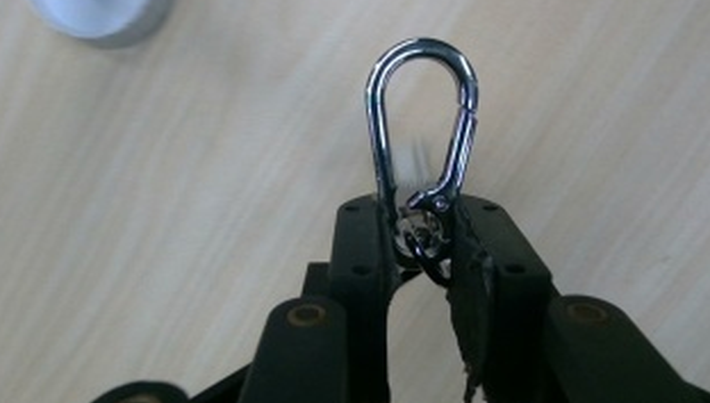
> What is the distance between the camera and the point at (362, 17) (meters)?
0.213
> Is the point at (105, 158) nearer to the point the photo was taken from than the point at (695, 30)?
no
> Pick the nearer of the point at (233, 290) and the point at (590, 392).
point at (590, 392)
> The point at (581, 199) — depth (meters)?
0.209
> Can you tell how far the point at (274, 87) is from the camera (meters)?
0.220
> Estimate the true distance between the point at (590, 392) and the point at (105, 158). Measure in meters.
0.230
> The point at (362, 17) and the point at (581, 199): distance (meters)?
0.123
